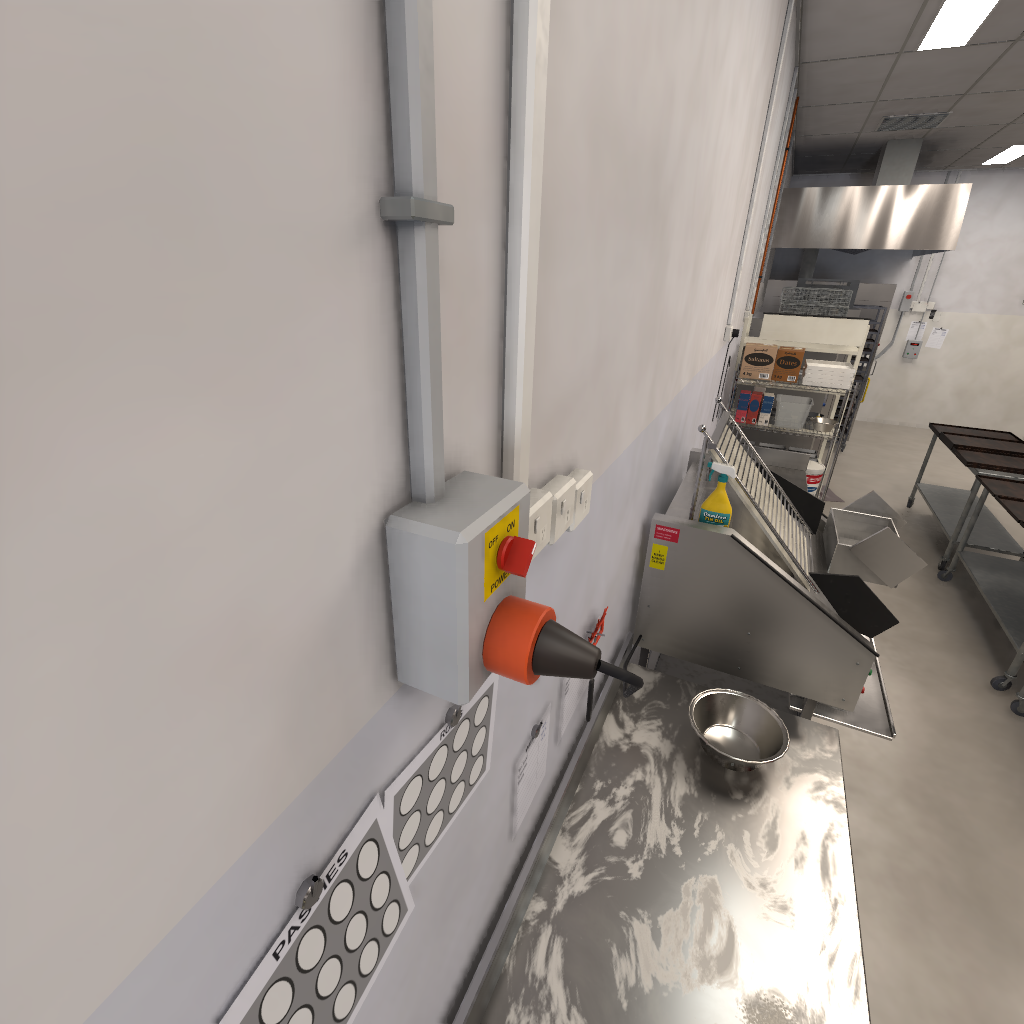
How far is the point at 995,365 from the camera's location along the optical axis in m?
8.245

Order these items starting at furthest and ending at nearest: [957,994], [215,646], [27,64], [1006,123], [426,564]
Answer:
1. [1006,123]
2. [957,994]
3. [426,564]
4. [215,646]
5. [27,64]

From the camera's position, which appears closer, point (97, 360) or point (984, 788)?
point (97, 360)

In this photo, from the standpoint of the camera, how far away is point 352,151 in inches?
14.45

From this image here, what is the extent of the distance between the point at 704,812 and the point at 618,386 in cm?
123.0

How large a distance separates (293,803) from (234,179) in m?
0.470

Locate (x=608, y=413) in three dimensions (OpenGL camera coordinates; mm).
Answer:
(211, 215, -1148)

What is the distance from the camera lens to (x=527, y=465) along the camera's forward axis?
0.709 metres

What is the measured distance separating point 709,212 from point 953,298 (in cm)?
915.1

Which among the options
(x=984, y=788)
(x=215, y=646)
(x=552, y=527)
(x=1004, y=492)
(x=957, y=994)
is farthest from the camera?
(x=1004, y=492)

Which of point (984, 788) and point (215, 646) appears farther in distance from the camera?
point (984, 788)

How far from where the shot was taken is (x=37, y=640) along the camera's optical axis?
0.839 ft

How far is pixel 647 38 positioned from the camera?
0.871 m

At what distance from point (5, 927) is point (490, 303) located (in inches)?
23.39

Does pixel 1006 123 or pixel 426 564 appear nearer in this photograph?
pixel 426 564

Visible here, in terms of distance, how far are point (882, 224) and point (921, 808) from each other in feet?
21.955

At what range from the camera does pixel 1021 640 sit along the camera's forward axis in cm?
320.7

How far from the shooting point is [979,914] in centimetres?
208.4

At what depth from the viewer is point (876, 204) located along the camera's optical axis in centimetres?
628.6

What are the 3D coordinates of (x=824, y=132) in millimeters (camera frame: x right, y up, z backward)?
(3537, 4296, -5946)

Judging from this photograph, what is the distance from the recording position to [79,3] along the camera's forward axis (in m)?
0.221

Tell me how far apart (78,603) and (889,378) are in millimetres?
11109

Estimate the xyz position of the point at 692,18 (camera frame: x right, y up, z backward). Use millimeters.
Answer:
(377, 1031, -1098)
